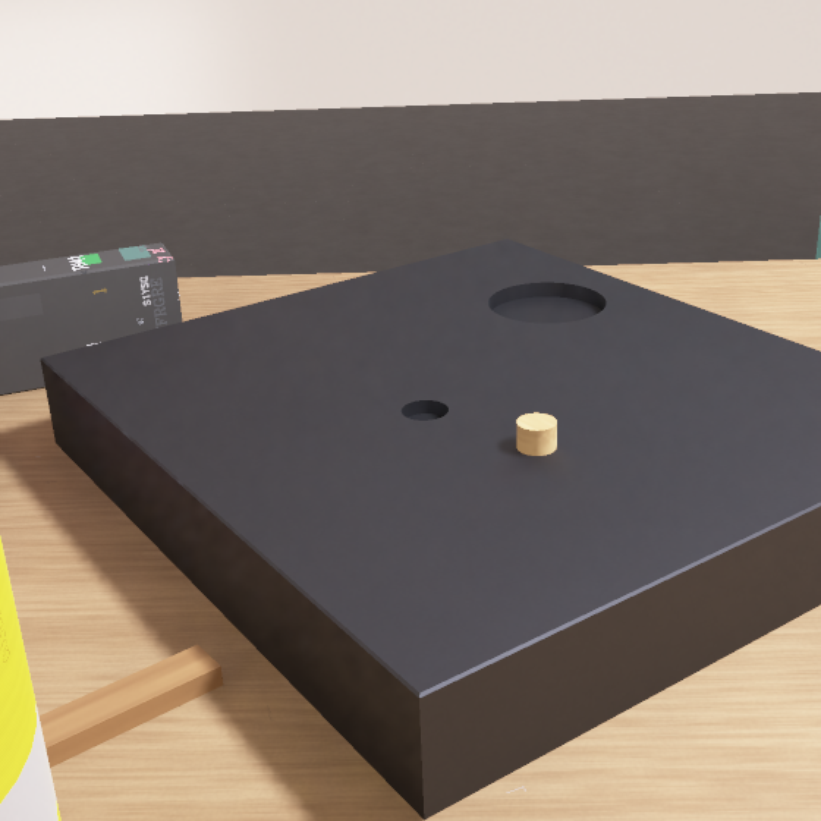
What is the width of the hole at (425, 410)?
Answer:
approx. 1.2 centimetres
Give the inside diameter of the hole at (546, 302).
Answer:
approx. 3.5 centimetres
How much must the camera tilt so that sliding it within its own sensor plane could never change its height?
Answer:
approx. 65 deg
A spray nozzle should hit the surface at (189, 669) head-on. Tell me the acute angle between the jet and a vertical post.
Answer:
approx. 0 deg
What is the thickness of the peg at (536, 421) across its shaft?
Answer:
approx. 0.9 centimetres
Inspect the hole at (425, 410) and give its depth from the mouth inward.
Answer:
approx. 0.4 centimetres
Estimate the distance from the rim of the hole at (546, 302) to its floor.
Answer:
approx. 0.5 centimetres
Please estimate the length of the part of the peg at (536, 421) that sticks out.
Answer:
approx. 0.6 centimetres
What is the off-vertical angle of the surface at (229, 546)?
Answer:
approx. 0 deg
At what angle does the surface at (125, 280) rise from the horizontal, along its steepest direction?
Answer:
approx. 90 deg
